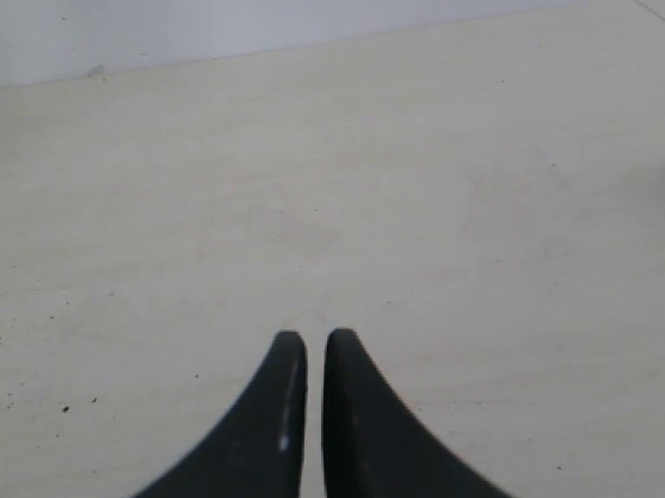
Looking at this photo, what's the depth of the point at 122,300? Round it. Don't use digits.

fifteen inches

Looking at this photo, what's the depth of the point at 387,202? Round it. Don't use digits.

seventeen inches

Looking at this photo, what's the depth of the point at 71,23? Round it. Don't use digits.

twenty-four inches

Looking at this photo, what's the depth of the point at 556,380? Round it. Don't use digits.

twelve inches

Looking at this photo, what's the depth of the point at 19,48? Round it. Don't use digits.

twenty-five inches

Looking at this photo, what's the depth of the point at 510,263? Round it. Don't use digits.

fourteen inches

